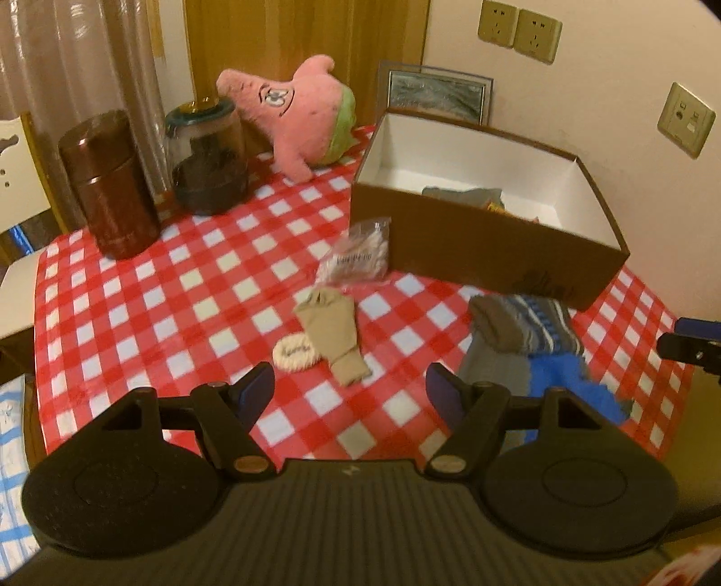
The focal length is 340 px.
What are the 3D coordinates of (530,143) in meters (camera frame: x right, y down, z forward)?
(0.290, -0.234, 0.452)

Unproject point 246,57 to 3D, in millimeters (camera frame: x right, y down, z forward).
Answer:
(-167, -369, 429)

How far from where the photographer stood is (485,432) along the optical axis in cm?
7.1

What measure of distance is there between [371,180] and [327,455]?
1.217ft

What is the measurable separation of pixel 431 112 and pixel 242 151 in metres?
0.343

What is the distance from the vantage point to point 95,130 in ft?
0.934

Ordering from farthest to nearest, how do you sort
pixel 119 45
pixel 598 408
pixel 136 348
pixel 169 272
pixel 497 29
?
pixel 119 45
pixel 497 29
pixel 169 272
pixel 136 348
pixel 598 408

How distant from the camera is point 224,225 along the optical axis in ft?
1.492

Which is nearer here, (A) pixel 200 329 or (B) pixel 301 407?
(B) pixel 301 407

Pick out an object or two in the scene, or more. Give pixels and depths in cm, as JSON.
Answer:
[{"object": "red-checked bench", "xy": [180, 289], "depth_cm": 37.9}]

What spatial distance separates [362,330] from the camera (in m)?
0.358

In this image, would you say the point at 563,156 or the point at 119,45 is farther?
the point at 119,45

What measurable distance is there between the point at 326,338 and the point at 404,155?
1.189 feet

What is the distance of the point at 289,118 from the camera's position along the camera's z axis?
45.7 cm

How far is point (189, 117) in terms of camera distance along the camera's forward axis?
0.360 metres

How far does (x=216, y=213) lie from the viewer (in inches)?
18.40

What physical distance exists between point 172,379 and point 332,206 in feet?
1.055

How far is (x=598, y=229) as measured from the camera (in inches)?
14.48
